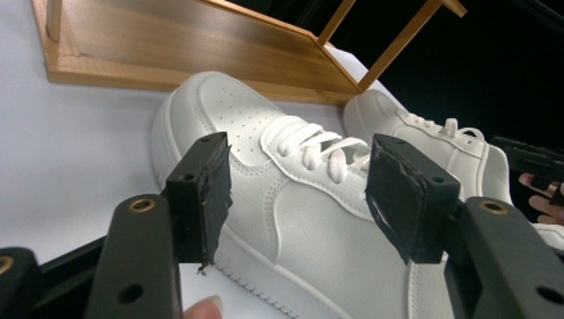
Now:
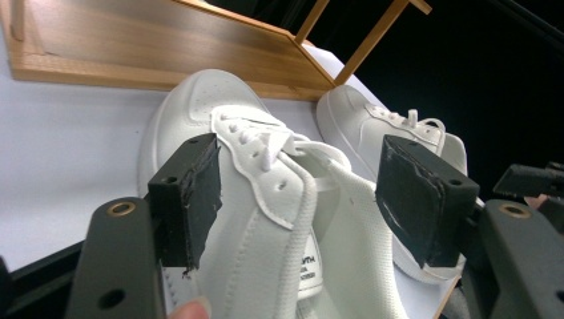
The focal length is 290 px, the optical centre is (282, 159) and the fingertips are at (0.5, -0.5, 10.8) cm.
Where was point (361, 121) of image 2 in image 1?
[393, 129]
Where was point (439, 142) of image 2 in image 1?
[482, 155]
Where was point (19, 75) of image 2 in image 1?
[54, 77]
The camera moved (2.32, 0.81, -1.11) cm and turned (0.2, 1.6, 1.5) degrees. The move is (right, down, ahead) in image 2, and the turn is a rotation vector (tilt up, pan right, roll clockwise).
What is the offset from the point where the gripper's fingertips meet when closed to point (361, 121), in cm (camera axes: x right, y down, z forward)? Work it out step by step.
In image 1: (393, 129)
Lens distortion: small
Corrected for the turn = (393, 129) rotated by (-0.2, -1.6, -1.5) degrees = (383, 128)
Parallax in x = 383 - 361 = 22 px
Pixels from centre = 383 - 282 = 101 px
Depth = (focal length * move right - pixels from centre * move ahead) / parallax = (290 * 2.32 - 101 * (-1.11)) / 22 = (672.8 - (-112.11)) / 22 = 784.91 / 22 = 35.7 cm
Right of the camera = (x - centre x) * depth / focal length = (361 - 282) * 35.7 / 290 = 9.7 cm
Down from the camera = (y - centre y) * depth / focal length = (121 - 159) * 35.7 / 290 = -4.7 cm
From the fingertips = (right, down, depth) - fingertips = (9.7, -4.7, 35.7) - (0.5, -0.5, 10.8) = (9.2, -4.2, 24.9) cm
Would the fingertips close on that exact spot? no
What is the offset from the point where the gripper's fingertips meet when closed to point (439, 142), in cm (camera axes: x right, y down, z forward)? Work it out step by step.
In image 1: (482, 155)
Lens distortion: small
Corrected for the turn = (482, 155) rotated by (-0.2, -1.6, -1.5) degrees = (470, 151)
Parallax in x = 470 - 439 = 31 px
Pixels from centre = 470 - 282 = 188 px
Depth = (focal length * move right - pixels from centre * move ahead) / parallax = (290 * 2.32 - 188 * (-1.11)) / 31 = (672.8 - (-208.68)) / 31 = 881.48 / 31 = 28.4 cm
Right of the camera ~ 15.5 cm
Down from the camera ~ -1.7 cm
From the fingertips = (right, down, depth) - fingertips = (15.5, -1.7, 28.4) - (0.5, -0.5, 10.8) = (15.0, -1.2, 17.6) cm
Would the fingertips close on that exact spot? no
